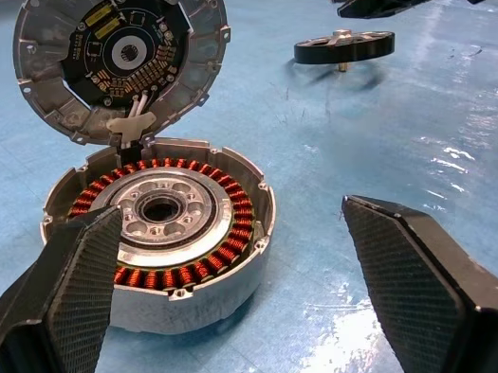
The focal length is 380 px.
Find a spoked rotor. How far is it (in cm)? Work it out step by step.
Position in the image: (345, 45)
Edges: (294, 48), (392, 52)
Apparent size = √((392 - 294)² + (52 - 48)²) = 98 px
True size ≈ 7.8 cm
Distance from the camera = focal length · true size / apparent size = 380 · 7.8 / 98 = 30.2 cm
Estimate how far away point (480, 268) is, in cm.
6.6
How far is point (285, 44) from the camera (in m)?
0.373
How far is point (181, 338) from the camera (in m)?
0.138
